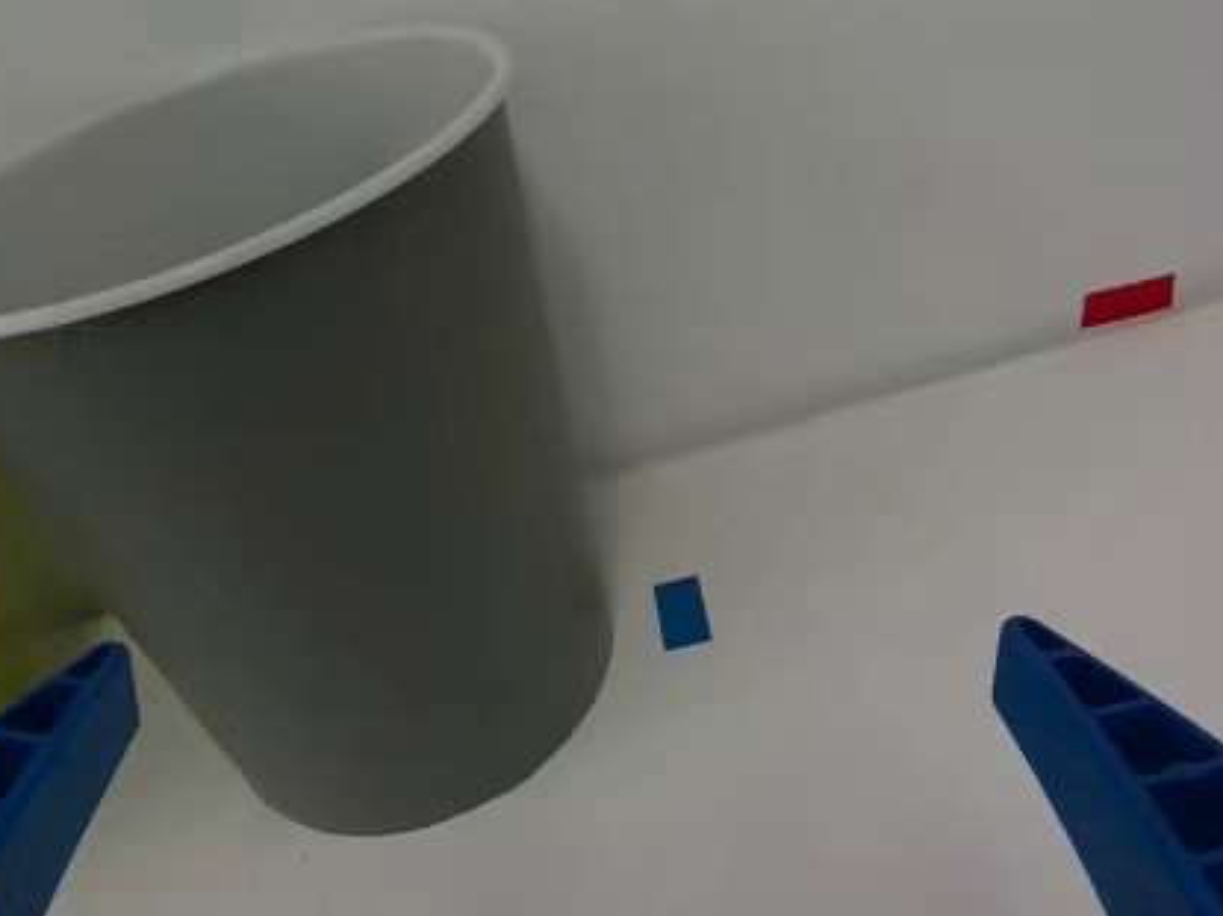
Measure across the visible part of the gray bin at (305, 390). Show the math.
True span ≈ 27.1 cm
Edge pixels: (168, 93), (299, 820)
Span in the image = √((299 − 168)² + (820 − 93)²) = 739 px
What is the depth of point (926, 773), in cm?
36.8
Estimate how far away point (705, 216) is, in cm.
49.6
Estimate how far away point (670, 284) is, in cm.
51.0
